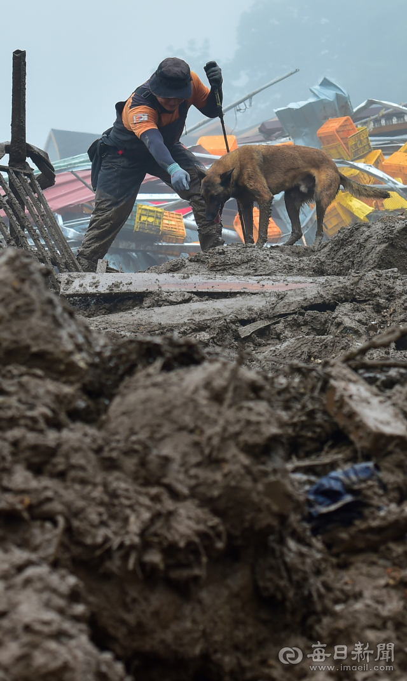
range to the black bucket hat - 4.86 m
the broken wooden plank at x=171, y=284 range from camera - 4.10 m
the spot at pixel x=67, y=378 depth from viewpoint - 2.37 m
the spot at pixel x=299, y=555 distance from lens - 2.30 m
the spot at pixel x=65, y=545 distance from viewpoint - 2.20 m
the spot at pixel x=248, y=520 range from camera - 2.25 m
